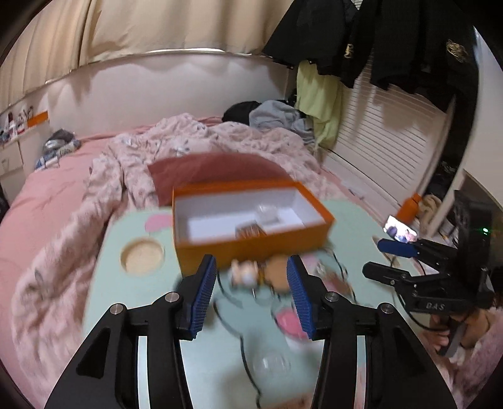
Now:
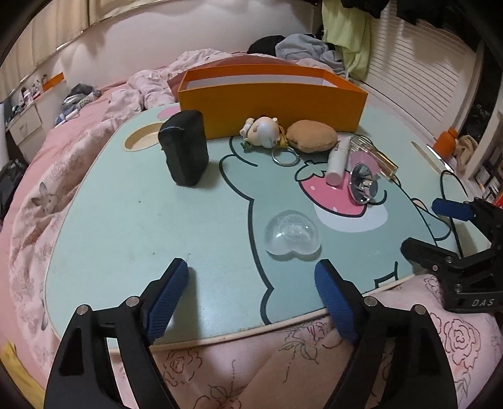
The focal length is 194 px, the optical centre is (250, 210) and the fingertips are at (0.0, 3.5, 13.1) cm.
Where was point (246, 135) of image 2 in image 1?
[233, 281]
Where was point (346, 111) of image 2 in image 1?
[314, 235]
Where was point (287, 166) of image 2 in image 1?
[264, 301]
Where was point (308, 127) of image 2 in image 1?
[281, 269]
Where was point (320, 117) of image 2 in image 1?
[291, 248]
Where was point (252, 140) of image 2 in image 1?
[238, 284]
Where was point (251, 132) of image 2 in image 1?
[237, 279]
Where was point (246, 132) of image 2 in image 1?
[232, 279]
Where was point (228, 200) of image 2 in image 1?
[224, 340]
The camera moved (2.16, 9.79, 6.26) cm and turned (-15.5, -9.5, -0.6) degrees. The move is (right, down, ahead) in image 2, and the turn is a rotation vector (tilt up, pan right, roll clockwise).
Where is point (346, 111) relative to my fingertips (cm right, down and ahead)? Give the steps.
Match in image 1: (314, 235)
Lens distortion: too large to triangulate
Estimated depth ≈ 20.9 cm
Right of the camera ≈ 12.8 cm
Down from the camera ≈ -13.2 cm
Offset = (right, down, depth) − fingertips = (12.8, -13.2, 20.9) − (0.0, 3.5, 13.1) = (12.8, -16.7, 7.8) cm
Between the fingers? no
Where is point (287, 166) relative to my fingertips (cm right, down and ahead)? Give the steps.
Match in image 1: (264, 301)
Lens distortion: too large to triangulate
Estimated depth ≈ 18.3 cm
Right of the camera ≈ 3.6 cm
Down from the camera ≈ -4.3 cm
Offset = (right, down, depth) − fingertips = (3.6, -4.3, 18.3) − (0.0, 3.5, 13.1) = (3.6, -7.8, 5.2) cm
Between the fingers? no
